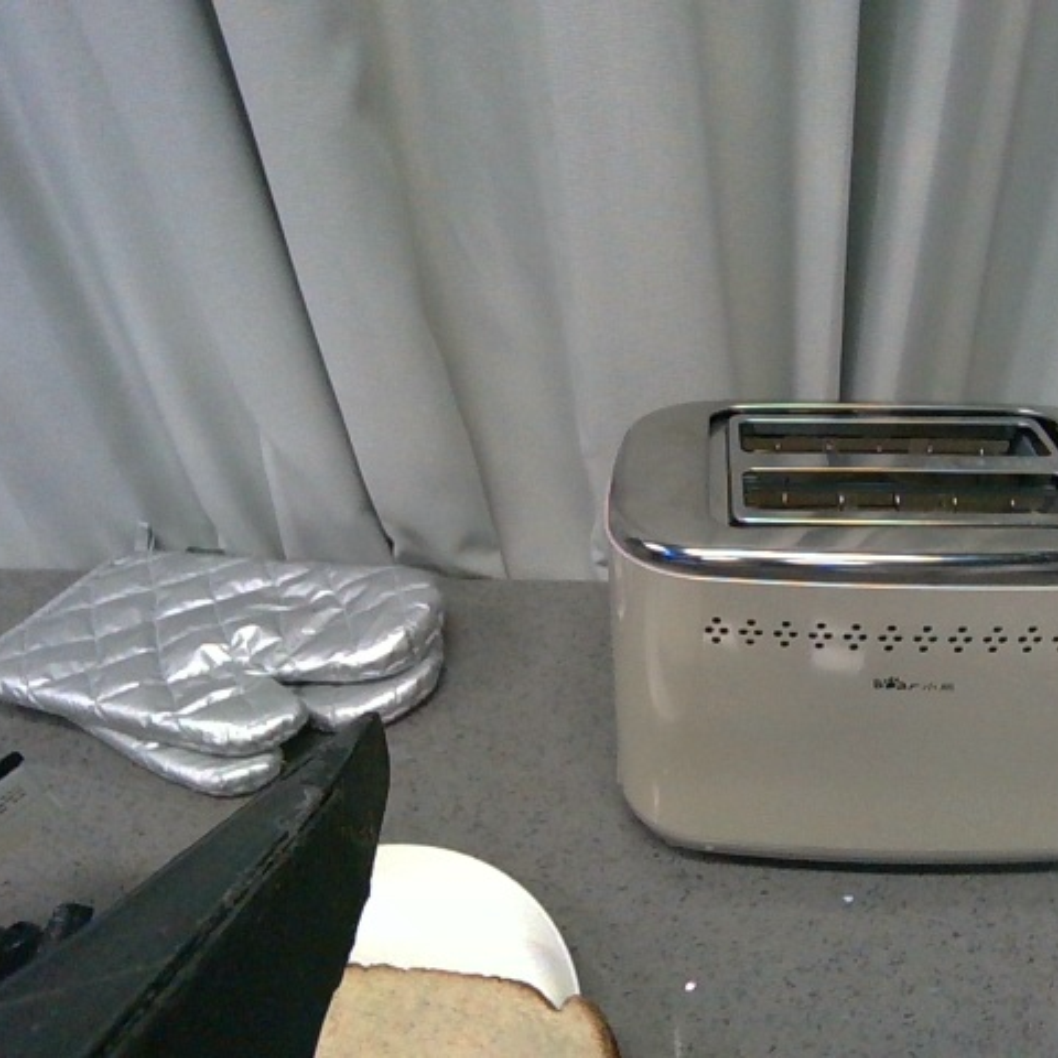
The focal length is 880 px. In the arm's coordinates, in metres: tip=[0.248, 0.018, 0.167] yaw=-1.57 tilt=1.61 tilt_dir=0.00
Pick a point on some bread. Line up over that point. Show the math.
Bread: at (386, 1012)
Going straight down, the gripper lands: below the picture
Gap right in the picture ≈ -0.123 m
Gap up in the picture ≈ 0.138 m
Picture right, in the arm's axes = (cos(yaw), sin(yaw)) = (cos(-1.57), sin(-1.57)) = (0.001, -1.000)
Picture up, in the arm's axes = (-sin(yaw), cos(yaw)) = (1.000, 0.001)
Move = gap right * picture right + gap up * picture up = -0.123 * (0.001, -1.000) + 0.138 * (1.000, 0.001) = (0.138, 0.123) m
Target = tip + move = (0.248, 0.018) + (0.138, 0.123) = (0.386, 0.141) m
Length of the move = sqrt(0.138^2 + 0.123^2) = 0.185 m
Lined up before moving (within 0.02 m)? 0.185 >= 0.02, so no
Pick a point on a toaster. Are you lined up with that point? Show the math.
Toaster: at (891, 618)
Going straight down, the gripper lands: below the picture
Gap right in the picture ≈ 0.076 m
Gap up in the picture ≈ 0.202 m
Picture right, in the arm's axes = (cos(yaw), sin(yaw)) = (cos(-1.57), sin(-1.57)) = (0.001, -1.000)
Picture up, in the arm's axes = (-sin(yaw), cos(yaw)) = (1.000, 0.001)
Move = gap right * picture right + gap up * picture up = 0.076 * (0.001, -1.000) + 0.202 * (1.000, 0.001) = (0.202, -0.076) m
Target = tip + move = (0.248, 0.018) + (0.202, -0.076) = (0.450, -0.058) m
Length of the move = sqrt(0.202^2 + (-0.076)^2) = 0.216 m
Lined up (within 0.02 m)? 0.216 >= 0.02, so no
